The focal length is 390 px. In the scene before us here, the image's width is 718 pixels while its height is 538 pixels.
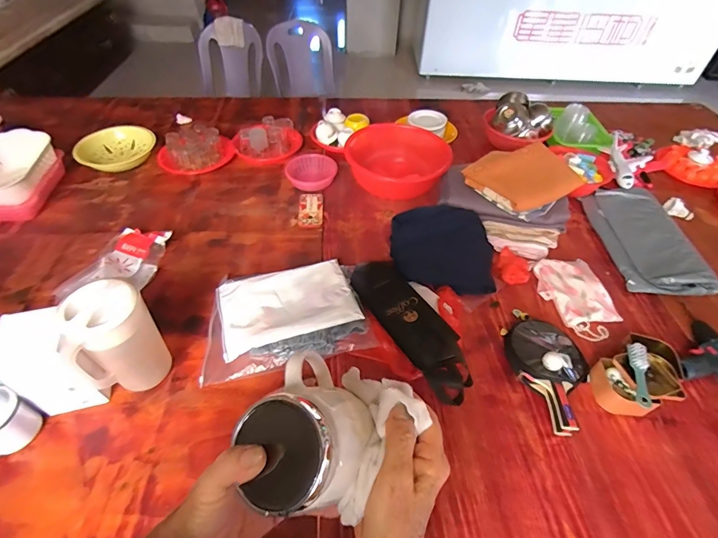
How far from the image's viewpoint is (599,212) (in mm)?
1256

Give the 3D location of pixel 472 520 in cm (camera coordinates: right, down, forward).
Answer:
(19.7, 43.9, 67.9)

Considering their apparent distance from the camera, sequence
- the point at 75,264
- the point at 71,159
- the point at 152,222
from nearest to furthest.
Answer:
1. the point at 75,264
2. the point at 152,222
3. the point at 71,159

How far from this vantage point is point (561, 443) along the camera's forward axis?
30.58 inches

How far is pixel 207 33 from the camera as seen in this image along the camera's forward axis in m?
2.11

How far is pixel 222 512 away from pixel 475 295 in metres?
0.83

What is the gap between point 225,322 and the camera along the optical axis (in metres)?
0.89

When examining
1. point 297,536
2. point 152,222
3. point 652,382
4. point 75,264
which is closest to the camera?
point 297,536

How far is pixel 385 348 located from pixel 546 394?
0.35 metres

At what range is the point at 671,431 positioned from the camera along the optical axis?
0.81 metres

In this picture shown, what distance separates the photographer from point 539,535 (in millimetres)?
678

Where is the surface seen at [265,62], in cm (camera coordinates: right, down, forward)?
(-52.6, -116.8, 220.7)

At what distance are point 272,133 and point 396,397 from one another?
134.8 centimetres

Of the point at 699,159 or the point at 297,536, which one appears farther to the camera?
the point at 699,159

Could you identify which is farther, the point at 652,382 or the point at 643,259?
the point at 643,259

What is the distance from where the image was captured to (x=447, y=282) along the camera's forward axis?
1.01 metres

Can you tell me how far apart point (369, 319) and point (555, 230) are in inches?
23.12

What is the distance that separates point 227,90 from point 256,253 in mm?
1648

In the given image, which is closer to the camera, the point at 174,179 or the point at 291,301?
the point at 291,301

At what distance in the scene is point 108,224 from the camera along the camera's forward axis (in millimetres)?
1198

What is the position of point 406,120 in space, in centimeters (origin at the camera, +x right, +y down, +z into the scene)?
(19.1, -59.4, 156.1)

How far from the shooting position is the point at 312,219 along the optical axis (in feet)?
3.93

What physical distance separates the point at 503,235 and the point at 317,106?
42.85 inches
